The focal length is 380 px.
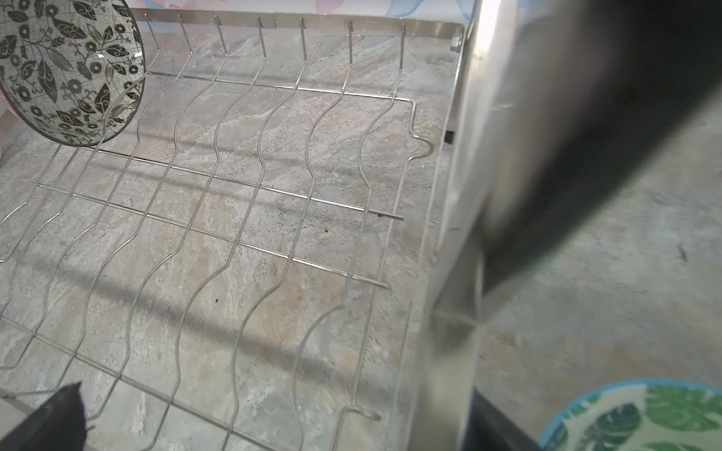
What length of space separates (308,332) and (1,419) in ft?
0.72

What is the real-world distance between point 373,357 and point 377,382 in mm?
12

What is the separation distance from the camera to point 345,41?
1.132 feet

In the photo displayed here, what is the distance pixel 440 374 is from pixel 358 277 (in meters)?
0.17

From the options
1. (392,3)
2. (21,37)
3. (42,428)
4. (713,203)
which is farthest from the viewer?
(392,3)

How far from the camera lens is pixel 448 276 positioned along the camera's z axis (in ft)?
0.31

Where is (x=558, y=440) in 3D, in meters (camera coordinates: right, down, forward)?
(0.074, 0.078, 0.182)

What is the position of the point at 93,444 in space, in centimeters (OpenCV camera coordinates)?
(-16.6, 13.0, 21.8)

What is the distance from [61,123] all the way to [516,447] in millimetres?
293

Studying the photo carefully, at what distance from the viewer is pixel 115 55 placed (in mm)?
248

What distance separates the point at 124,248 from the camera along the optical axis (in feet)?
0.88

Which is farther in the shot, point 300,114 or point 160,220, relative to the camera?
point 300,114

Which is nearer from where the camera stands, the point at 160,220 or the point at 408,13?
the point at 160,220

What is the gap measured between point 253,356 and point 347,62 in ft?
0.79

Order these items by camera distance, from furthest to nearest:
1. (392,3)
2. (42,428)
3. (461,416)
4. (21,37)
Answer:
(392,3) > (21,37) > (461,416) > (42,428)

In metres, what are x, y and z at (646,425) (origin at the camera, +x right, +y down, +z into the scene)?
(0.111, 0.075, 0.198)

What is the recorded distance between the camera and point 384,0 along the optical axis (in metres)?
0.36

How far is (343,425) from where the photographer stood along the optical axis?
227 mm

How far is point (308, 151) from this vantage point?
0.29 m

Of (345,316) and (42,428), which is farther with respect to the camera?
(345,316)

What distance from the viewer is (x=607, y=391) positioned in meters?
0.18

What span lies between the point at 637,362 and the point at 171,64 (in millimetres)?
407

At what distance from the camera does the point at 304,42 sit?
344mm
